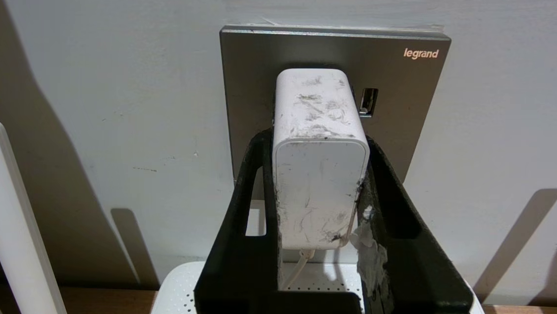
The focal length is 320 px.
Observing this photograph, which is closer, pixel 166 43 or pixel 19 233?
pixel 19 233

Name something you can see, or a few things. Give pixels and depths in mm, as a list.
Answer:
- small white boxy scuffed adapter (317, 160): 103 mm
- square grey metallic wall socket (413, 86): 130 mm

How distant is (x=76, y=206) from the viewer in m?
0.21

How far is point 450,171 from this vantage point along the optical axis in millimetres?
169

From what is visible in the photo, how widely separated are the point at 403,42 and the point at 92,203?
0.652 ft

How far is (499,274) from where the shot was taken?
0.23 meters

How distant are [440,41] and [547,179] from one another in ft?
0.38

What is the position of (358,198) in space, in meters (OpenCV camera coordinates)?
(0.028, 0.015, 0.112)

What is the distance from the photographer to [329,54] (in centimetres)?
12.3

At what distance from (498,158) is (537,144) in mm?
18

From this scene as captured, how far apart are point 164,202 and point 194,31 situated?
0.11m

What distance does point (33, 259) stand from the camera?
11.9cm

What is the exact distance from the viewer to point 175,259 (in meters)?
0.24

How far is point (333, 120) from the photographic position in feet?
0.34

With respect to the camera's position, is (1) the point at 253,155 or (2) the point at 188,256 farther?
(2) the point at 188,256

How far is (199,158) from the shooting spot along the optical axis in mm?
174

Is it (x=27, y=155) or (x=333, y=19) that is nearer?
(x=333, y=19)

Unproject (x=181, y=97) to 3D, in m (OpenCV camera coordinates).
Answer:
(-0.045, -0.028, 0.150)
